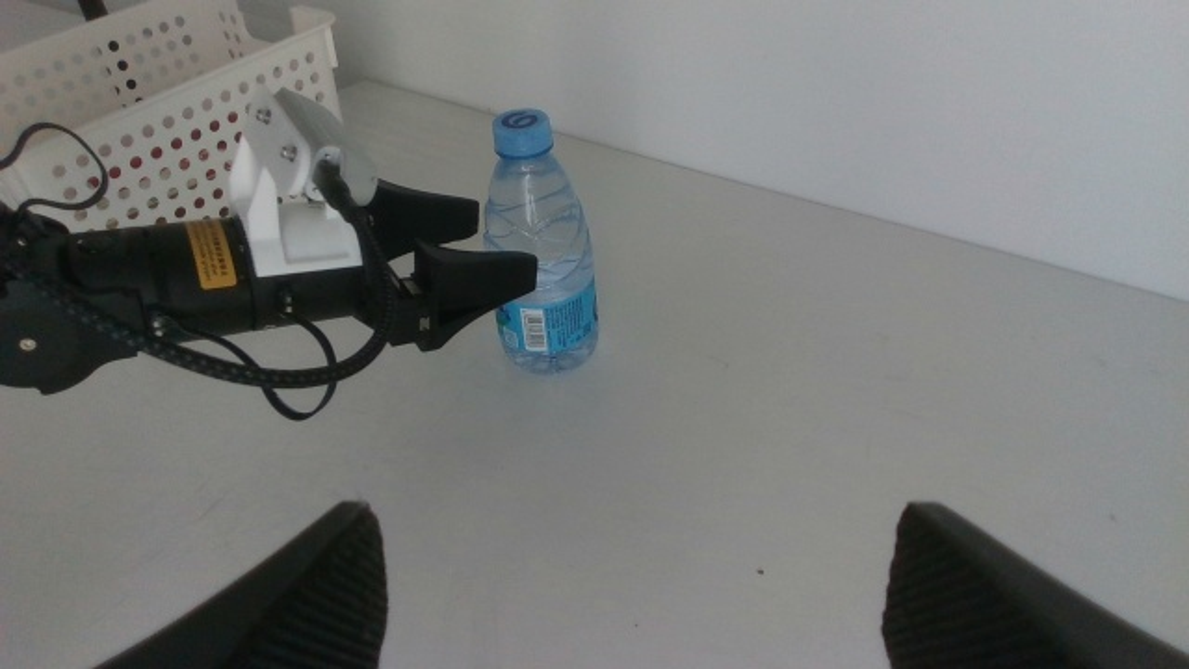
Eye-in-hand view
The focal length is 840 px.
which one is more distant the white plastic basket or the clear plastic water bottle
the white plastic basket

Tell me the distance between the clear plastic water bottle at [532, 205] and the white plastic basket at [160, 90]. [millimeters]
475 mm

